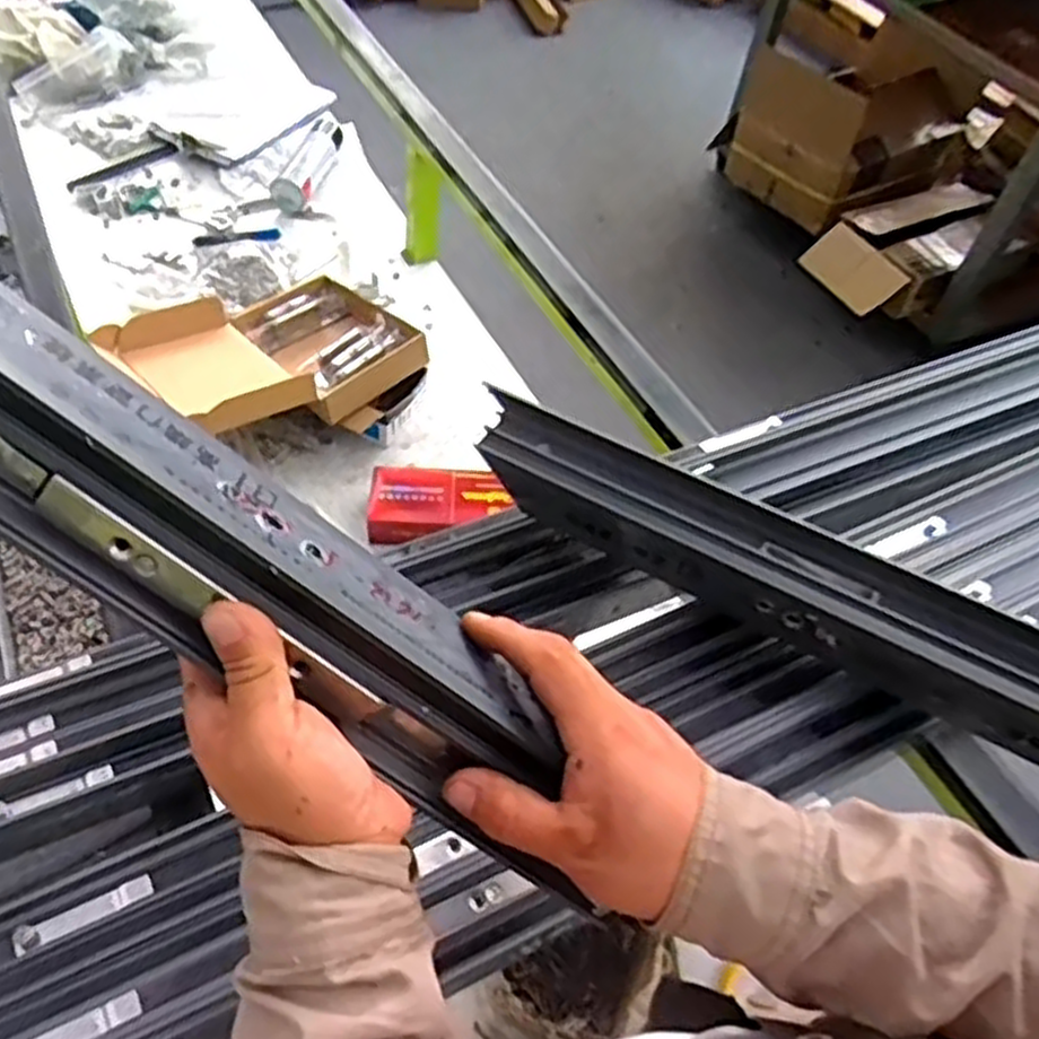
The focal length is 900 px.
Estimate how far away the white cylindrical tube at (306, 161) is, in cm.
157.6
